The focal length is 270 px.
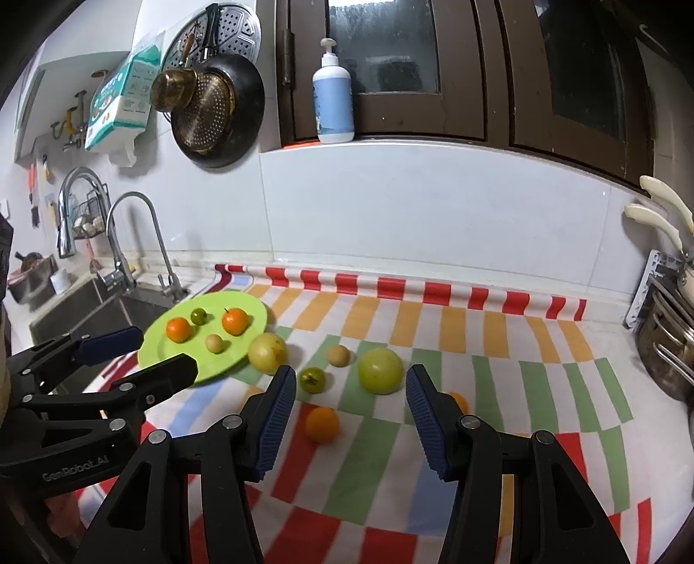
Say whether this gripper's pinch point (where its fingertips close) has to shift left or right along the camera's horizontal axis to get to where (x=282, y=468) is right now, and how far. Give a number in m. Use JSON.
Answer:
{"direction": "left", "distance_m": 0.064}

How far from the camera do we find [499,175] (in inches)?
12.25

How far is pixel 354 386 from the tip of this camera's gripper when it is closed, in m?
0.174

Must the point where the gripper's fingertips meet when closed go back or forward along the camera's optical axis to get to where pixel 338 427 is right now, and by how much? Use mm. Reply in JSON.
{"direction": "forward", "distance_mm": 99}

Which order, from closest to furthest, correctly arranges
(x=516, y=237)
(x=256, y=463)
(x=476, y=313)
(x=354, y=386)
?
(x=256, y=463) → (x=354, y=386) → (x=516, y=237) → (x=476, y=313)

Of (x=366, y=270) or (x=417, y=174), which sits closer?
(x=417, y=174)

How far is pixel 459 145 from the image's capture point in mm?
332

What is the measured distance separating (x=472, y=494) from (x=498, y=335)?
0.353 meters

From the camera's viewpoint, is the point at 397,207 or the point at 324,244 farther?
the point at 324,244

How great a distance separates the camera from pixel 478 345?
332 millimetres

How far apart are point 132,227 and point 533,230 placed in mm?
991

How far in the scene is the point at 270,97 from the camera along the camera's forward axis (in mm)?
364

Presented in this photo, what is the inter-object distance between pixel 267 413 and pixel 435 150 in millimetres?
376

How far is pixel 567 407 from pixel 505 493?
0.141 metres

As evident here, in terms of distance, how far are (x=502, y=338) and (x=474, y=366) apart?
0.263ft

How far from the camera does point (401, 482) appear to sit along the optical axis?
7.43 inches

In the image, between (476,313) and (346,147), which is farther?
(476,313)

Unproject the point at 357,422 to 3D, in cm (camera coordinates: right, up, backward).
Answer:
(0.7, -12.5, -24.9)

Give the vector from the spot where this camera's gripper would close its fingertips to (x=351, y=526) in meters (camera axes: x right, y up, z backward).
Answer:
(0.000, -0.145, -0.027)

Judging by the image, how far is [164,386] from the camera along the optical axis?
0.326ft

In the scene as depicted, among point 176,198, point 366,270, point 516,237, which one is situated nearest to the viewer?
point 516,237

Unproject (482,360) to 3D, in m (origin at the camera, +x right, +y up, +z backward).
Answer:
(0.170, -0.079, -0.308)

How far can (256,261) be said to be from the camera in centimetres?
50.5

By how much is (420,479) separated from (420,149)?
397mm

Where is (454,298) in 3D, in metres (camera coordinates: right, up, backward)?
(0.167, 0.000, -0.407)

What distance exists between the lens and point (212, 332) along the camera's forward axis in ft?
1.236

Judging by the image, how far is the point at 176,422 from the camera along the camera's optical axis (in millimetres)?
235
